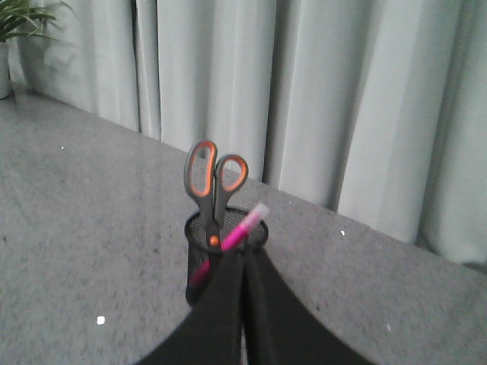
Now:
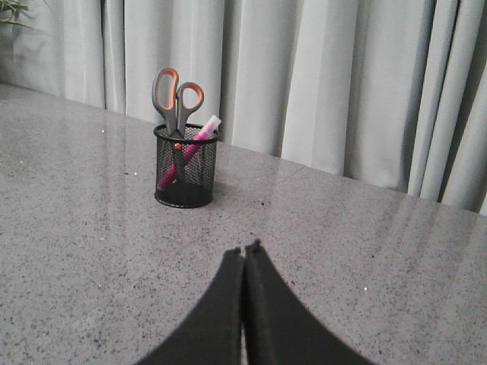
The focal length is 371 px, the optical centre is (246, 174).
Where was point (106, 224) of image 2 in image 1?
[126, 364]
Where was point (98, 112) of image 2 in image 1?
[132, 140]
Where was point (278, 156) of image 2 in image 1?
[334, 209]
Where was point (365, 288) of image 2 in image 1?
out of view
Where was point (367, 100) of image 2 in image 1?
[455, 157]
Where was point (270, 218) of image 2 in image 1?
hidden
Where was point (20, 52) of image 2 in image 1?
[50, 64]
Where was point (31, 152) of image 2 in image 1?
[53, 216]
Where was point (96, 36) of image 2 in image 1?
[128, 54]
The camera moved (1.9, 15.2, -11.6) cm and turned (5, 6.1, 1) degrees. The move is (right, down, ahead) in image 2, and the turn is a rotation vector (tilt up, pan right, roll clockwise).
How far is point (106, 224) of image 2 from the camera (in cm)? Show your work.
Match in image 1: (126, 364)
Lens distortion: small
Without the rotation = (126, 364) rotated by (-5, -6.1, -1) degrees = (77, 419)
Disparity in y = 419 - 224 = 195 px
Pixels from centre = 419 - 174 = 245 px
Depth = (focal length · move down - pixels from centre · move ahead) / disparity = (371 · 15.2 - 245 · (-11.6)) / 195 = (5639.2 - (-2842)) / 195 = 8481.2 / 195 = 43.5 cm
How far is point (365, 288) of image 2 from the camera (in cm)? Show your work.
Match in image 1: out of view, so can't triangulate
Estimated depth ≈ 38.0 cm
